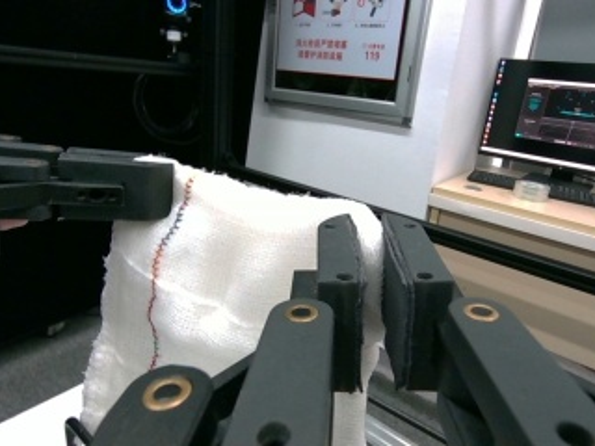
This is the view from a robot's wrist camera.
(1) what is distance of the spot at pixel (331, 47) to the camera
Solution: 1.380 m
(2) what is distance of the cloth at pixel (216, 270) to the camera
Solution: 0.162 m
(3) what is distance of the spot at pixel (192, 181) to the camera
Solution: 0.175 m
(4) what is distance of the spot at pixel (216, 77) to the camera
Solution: 1.360 m
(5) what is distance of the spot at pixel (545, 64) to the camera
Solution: 1.337 m
